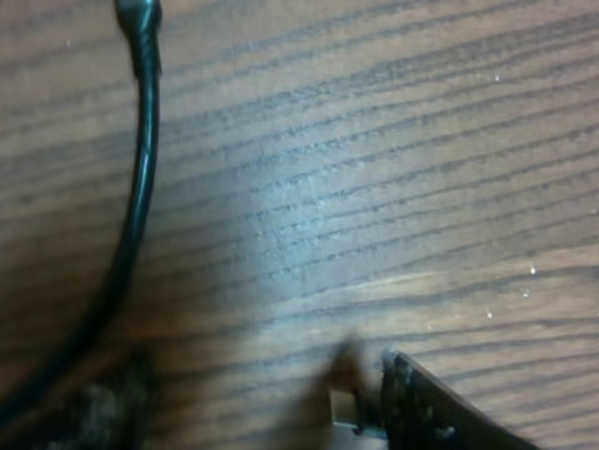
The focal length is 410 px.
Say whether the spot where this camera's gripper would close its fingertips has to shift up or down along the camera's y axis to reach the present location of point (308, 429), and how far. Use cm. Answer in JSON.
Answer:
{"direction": "down", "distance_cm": 1.8}

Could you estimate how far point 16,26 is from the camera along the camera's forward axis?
0.095 metres

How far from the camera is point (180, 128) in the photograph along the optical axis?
103 millimetres

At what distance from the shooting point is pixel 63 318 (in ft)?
0.302

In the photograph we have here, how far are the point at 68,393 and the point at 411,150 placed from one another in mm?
108

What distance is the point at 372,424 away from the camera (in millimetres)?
104

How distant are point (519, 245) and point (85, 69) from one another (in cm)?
12.9

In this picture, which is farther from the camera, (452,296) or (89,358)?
(452,296)

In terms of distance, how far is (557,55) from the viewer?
132 millimetres

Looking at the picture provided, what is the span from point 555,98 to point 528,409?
94mm

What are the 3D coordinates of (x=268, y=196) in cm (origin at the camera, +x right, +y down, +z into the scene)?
(-0.8, -0.7, 10.6)

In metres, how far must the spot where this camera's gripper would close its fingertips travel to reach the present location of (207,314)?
0.020

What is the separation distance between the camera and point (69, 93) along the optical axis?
0.097 m

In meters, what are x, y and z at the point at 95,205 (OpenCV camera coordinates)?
(-0.050, -0.005, 0.096)

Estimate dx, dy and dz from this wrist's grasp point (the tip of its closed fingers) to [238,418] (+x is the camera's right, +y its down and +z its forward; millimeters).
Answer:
(-8, 14, 5)

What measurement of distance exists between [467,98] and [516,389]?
0.085m

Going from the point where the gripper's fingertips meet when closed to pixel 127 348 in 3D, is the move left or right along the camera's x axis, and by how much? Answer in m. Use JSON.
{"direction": "left", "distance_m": 0.034}

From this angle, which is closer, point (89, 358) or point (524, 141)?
point (89, 358)

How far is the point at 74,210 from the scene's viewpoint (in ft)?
0.311

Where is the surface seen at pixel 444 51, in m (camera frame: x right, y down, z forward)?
(0.043, -0.051, 0.123)

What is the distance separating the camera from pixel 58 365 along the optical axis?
0.297 feet

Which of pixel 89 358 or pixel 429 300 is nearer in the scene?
pixel 89 358

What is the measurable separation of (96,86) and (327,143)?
61 millimetres

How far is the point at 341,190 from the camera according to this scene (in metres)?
0.111
